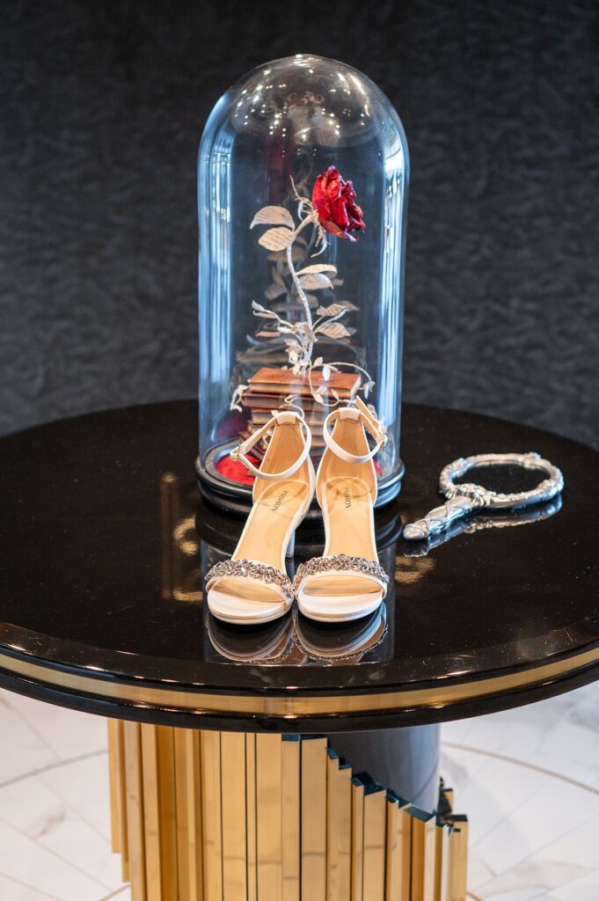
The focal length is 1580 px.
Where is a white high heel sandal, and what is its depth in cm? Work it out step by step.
Location: (346, 523)
Endpoints: (339, 622), (357, 399)
Apparent size = sqrt((357 - 339)^2 + (622 - 399)^2) = 224 px
True size ≈ 20.4 cm
Distance from the camera = focal length * true size / apparent size = 1580 * 20.4 / 224 = 143.9 cm
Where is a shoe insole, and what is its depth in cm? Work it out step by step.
Location: (266, 537)
Endpoints: (241, 599), (290, 479)
Apparent size = sqrt((290 - 241)^2 + (599 - 479)^2) = 130 px
True size ≈ 11.8 cm
Distance from the camera = focal length * true size / apparent size = 1580 * 11.8 / 130 = 143.4 cm
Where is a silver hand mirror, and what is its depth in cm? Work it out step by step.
Location: (483, 495)
Endpoints: (404, 528), (557, 466)
Apparent size = sqrt((557 - 404)^2 + (528 - 466)^2) = 165 px
True size ≈ 17.1 cm
Distance from the camera = focal length * true size / apparent size = 1580 * 17.1 / 165 = 163.7 cm
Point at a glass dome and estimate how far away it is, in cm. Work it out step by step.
Location: (297, 260)
Endpoints: (244, 504), (315, 58)
Apparent size = sqrt((315 - 244)^2 + (504 - 58)^2) = 452 px
True size ≈ 46.8 cm
Distance from the camera = focal length * true size / apparent size = 1580 * 46.8 / 452 = 163.6 cm
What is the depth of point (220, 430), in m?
1.674
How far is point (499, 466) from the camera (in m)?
1.725
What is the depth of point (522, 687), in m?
1.275
